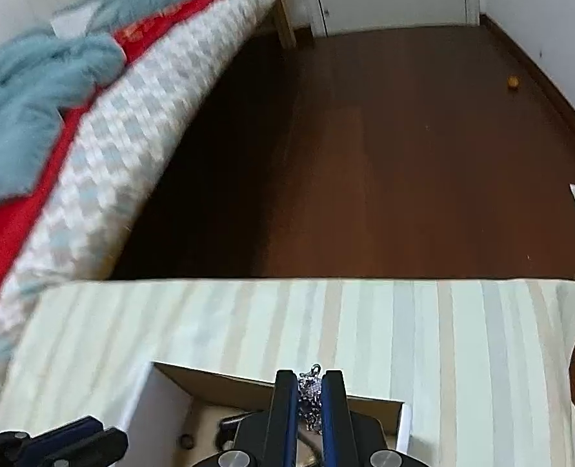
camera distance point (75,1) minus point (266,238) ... 0.74 metres
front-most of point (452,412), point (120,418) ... Point (452,412)
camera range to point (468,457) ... 0.22 metres
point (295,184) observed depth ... 1.18 metres
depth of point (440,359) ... 0.28 metres
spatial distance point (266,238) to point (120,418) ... 0.77 metres
